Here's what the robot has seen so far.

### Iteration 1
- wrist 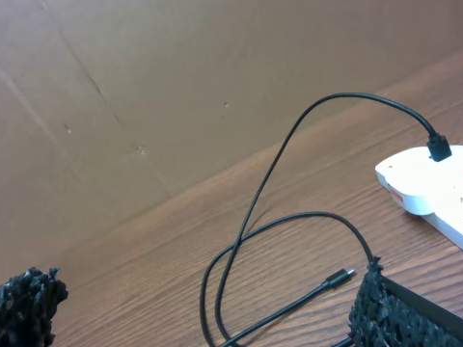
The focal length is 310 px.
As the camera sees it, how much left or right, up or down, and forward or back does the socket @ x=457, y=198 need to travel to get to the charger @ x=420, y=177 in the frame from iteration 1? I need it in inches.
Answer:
1 in to the left, then 1 in up, then 0 in forward

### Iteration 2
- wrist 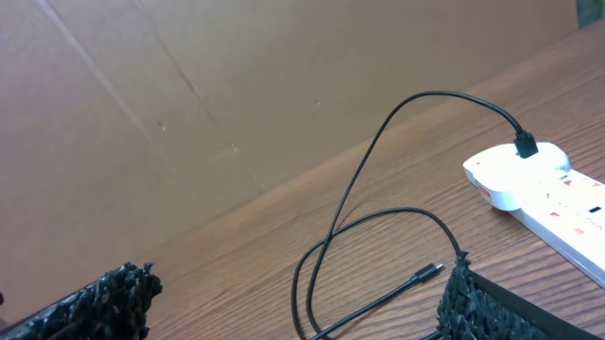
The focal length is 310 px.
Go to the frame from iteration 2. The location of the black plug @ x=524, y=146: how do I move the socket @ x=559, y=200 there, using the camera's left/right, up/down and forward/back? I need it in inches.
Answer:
1 in to the left, then 2 in up, then 0 in forward
